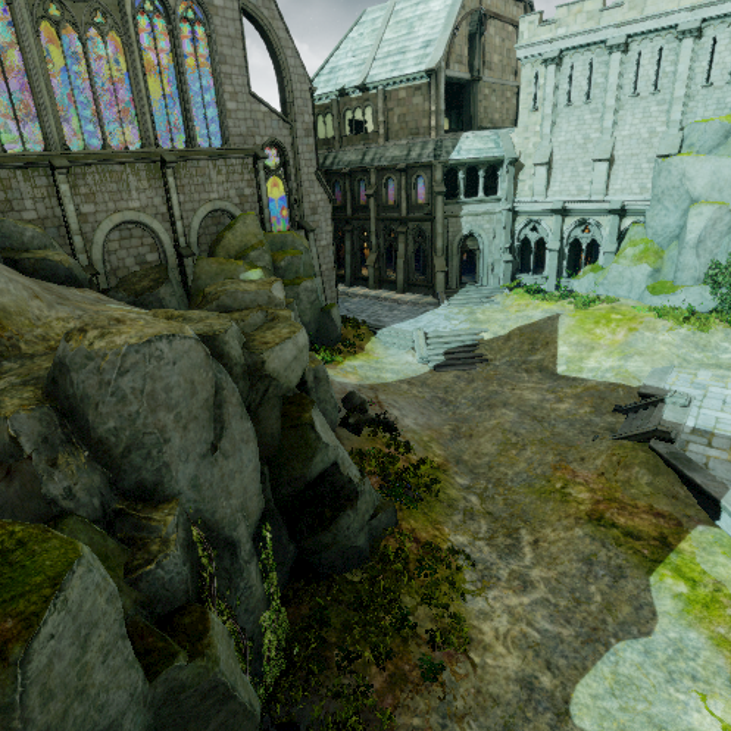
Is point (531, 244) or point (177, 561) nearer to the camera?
point (177, 561)

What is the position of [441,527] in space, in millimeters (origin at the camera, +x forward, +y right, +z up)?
(14977, 2280, -4927)

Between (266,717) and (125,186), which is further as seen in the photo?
(125,186)

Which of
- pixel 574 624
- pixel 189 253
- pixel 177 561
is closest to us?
pixel 177 561

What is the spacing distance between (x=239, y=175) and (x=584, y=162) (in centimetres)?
2059

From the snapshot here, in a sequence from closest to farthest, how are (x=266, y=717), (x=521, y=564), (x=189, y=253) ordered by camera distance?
(x=266, y=717) < (x=521, y=564) < (x=189, y=253)

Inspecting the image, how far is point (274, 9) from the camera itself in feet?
80.5

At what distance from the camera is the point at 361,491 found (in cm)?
1301

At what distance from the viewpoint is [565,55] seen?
27.8m

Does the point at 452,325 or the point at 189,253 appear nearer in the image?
the point at 189,253

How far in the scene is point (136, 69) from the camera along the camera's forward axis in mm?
19801

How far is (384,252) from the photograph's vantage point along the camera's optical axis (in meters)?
35.7

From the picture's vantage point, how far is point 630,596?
12704 millimetres

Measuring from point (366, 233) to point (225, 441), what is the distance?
29487 mm

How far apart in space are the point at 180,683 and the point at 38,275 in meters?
14.3

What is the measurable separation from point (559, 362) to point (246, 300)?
55.1ft

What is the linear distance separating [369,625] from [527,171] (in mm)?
28986

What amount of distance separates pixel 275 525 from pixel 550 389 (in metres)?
15.7

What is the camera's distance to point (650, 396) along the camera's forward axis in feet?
65.3

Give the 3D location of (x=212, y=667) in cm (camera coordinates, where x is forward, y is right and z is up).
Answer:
(686, -223, -433)

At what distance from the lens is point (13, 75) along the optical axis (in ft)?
126

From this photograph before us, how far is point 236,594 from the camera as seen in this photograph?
31.0ft

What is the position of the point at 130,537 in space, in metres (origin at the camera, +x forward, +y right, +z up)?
(7.58, -3.88, -2.80)
